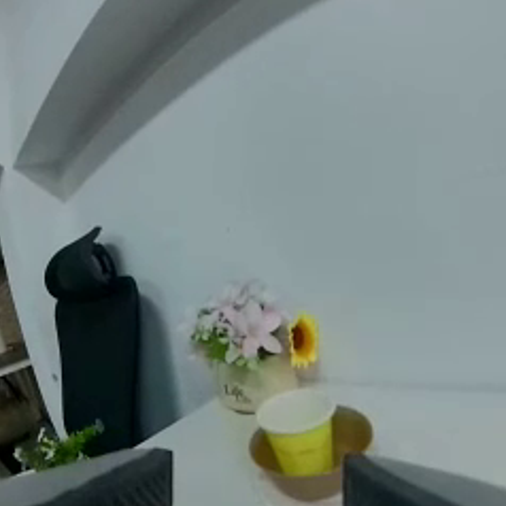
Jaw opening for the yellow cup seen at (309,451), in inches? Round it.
roughly 2 in

